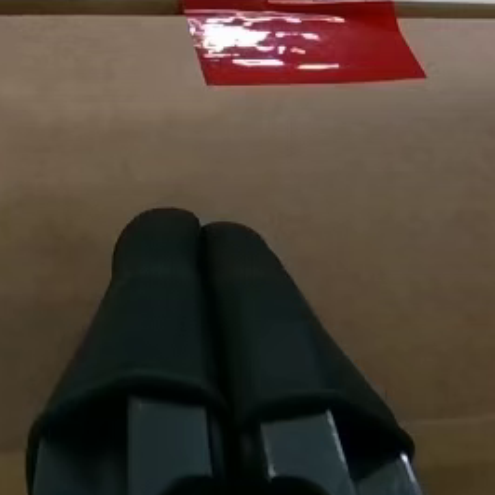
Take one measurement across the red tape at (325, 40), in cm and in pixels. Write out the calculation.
Real span: about 4.4 cm
Opposite edges: (192, 40), (404, 40)
Apparent span = 404 - 192 = 212 px
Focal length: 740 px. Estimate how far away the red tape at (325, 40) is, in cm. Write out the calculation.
Depth = focal length * real span / apparent span = 740 * 4.4 / 212 = 15.4 cm
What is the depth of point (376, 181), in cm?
12.2
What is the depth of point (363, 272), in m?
0.11
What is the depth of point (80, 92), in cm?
13.2
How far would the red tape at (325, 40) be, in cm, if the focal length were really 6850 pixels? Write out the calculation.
Depth = focal length * real span / apparent span = 6850 * 4.4 / 212 = 142.2 cm
